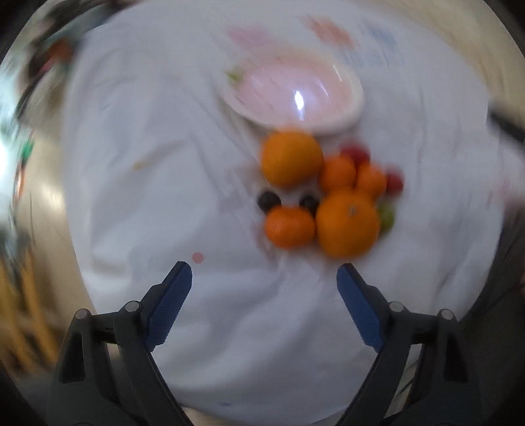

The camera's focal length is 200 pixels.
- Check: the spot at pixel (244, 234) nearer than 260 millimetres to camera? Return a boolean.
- true
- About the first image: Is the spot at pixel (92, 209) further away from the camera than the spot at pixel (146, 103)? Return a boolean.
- false
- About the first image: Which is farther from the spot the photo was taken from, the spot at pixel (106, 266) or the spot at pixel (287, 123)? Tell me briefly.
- Farther: the spot at pixel (287, 123)
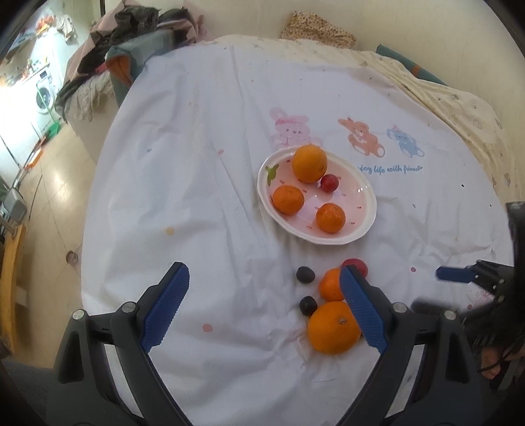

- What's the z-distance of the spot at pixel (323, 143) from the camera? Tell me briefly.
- 393 millimetres, roughly.
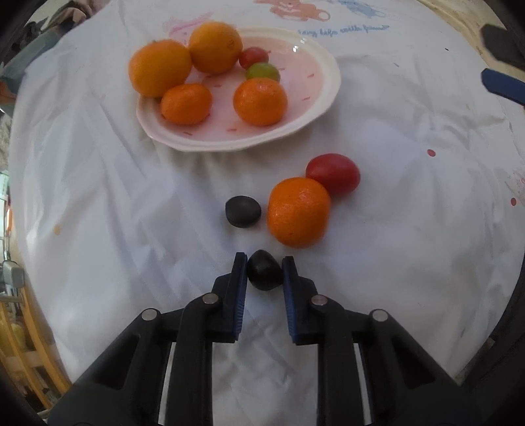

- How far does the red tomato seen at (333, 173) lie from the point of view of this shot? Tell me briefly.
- 126 millimetres, roughly.
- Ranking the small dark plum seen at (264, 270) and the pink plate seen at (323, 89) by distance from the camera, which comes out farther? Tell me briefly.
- The pink plate is the more distant one.
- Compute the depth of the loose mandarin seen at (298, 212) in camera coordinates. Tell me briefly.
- The loose mandarin seen at (298, 212) sits about 111 millimetres away.
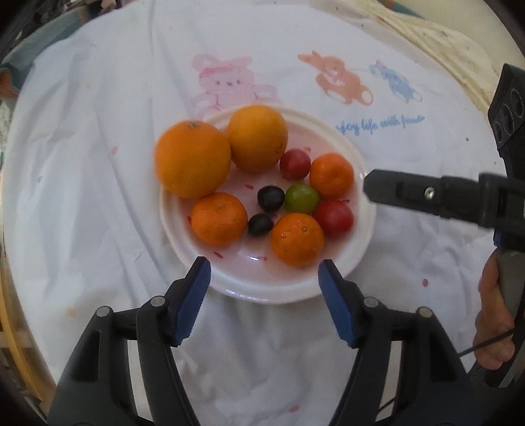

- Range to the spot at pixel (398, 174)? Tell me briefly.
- Roughly 86 millimetres.
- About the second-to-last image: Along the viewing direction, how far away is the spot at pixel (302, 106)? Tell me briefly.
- 156 millimetres from the camera.
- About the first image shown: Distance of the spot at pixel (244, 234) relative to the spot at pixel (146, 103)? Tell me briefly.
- Roughly 238 millimetres in a straight line.
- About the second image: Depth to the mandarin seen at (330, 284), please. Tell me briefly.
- The depth is 218 millimetres.
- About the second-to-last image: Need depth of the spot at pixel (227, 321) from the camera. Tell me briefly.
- Around 69 millimetres.
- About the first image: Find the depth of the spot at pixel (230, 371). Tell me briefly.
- The spot at pixel (230, 371) sits about 138 millimetres away.
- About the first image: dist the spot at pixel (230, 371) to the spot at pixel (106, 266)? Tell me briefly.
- Around 168 millimetres.
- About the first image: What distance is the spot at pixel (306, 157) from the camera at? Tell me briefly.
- The depth is 179 millimetres.
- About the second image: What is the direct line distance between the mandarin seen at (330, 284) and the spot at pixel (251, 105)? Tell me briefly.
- Best guess: 407 millimetres.
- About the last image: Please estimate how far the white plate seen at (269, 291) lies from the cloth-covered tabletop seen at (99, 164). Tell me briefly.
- About 211 millimetres.
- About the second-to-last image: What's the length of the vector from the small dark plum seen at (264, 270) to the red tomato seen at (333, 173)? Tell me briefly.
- 75 millimetres
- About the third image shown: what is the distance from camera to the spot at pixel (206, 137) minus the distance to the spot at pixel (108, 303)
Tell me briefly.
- It's 53 millimetres farther away.
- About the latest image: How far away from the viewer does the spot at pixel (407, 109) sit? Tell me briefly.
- The depth is 258 millimetres.
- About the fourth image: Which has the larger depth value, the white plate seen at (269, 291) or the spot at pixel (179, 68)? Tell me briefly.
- I think the spot at pixel (179, 68).
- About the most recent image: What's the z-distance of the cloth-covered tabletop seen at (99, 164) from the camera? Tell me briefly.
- Somewhere near 158 millimetres.
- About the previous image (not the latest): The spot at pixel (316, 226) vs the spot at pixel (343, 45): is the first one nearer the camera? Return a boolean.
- true
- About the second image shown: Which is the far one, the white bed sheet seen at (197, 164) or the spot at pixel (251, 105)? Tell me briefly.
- It would be the spot at pixel (251, 105).
